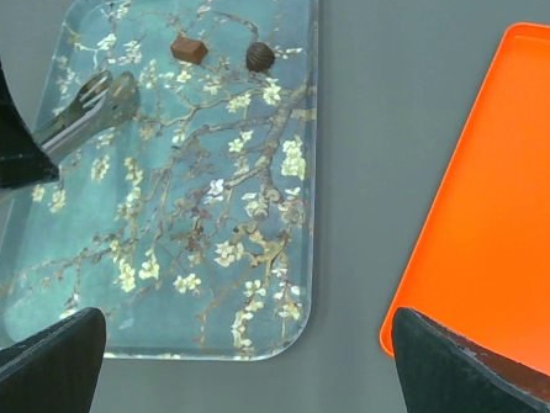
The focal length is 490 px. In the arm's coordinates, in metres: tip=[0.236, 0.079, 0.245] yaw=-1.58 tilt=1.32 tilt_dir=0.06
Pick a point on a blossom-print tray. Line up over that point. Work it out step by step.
Blossom-print tray: at (175, 222)
Spot straight below the gripper: (331, 410)
Error right in the picture ≈ -0.131 m
Error up in the picture ≈ 0.169 m
Picture right, in the arm's axes = (cos(yaw), sin(yaw)) = (cos(-1.58), sin(-1.58)) = (-0.009, -1.000)
Picture up, in the arm's axes = (-sin(yaw), cos(yaw)) = (1.000, -0.009)
Move = error right × picture right + error up × picture up = -0.131 × (-0.009, -1.000) + 0.169 × (1.000, -0.009) = (0.170, 0.129) m
Goal = tip + move = (0.236, 0.079) + (0.170, 0.129) = (0.406, 0.208) m
Distance to move = √(0.170² + 0.129²) = 0.213 m
Lined up to begin with (within 0.02 m)? 0.213 ≥ 0.02, so no
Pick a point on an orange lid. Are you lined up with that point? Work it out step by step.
Orange lid: at (532, 260)
Spot straight below the gripper: (331, 410)
Error right in the picture ≈ 0.158 m
Error up in the picture ≈ 0.101 m
Picture right, in the arm's axes = (cos(yaw), sin(yaw)) = (cos(-1.58), sin(-1.58)) = (-0.009, -1.000)
Picture up, in the arm's axes = (-sin(yaw), cos(yaw)) = (1.000, -0.009)
Move = error right × picture right + error up × picture up = 0.158 × (-0.009, -1.000) + 0.101 × (1.000, -0.009) = (0.100, -0.159) m
Goal = tip + move = (0.236, 0.079) + (0.100, -0.159) = (0.336, -0.080) m
Distance to move = √(0.100² + (-0.159)²) = 0.188 m
Lined up (within 0.02 m)? 0.188 ≥ 0.02, so no
